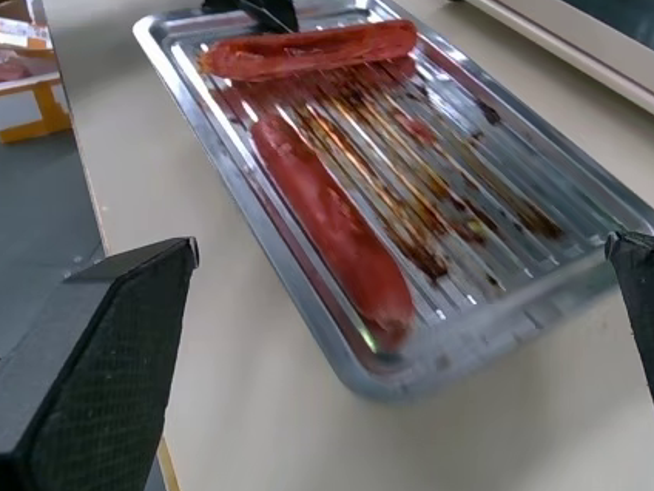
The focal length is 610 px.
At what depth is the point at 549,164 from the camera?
0.271m

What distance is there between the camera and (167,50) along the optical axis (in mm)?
307

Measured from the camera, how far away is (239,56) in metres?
0.277

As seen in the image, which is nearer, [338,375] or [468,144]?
[338,375]

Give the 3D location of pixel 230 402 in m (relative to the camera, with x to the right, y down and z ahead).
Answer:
(-0.029, 0.048, 0.195)

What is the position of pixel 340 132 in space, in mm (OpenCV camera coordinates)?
(6, -53, 280)

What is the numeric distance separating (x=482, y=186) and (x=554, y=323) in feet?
0.253

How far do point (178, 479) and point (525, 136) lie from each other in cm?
21.0

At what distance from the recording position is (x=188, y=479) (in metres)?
0.181

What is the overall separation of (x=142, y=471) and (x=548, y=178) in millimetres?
227

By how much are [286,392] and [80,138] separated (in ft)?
0.566

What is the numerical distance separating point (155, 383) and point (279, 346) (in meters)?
0.119

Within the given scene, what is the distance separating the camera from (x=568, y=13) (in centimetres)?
31.6

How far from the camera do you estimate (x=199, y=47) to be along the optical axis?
0.308 metres

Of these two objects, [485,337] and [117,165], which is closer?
[485,337]

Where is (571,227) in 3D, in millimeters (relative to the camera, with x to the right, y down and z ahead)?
(100, -7, 241)

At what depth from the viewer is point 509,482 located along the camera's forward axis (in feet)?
0.569

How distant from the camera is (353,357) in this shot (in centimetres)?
19.7

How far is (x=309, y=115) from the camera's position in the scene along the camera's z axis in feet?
0.941

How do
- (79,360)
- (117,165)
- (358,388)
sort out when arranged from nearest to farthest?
(79,360) < (358,388) < (117,165)

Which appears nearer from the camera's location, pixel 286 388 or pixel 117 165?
pixel 286 388

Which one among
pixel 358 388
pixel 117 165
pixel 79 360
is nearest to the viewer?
pixel 79 360

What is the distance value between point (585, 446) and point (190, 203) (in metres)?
0.172
